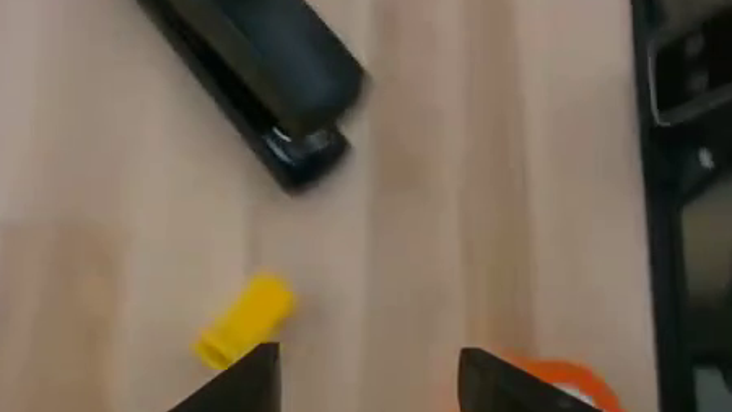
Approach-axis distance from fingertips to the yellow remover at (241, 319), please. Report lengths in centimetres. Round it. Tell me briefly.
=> Something like 6 centimetres.
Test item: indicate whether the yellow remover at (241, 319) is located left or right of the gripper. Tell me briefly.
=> I'm going with left.
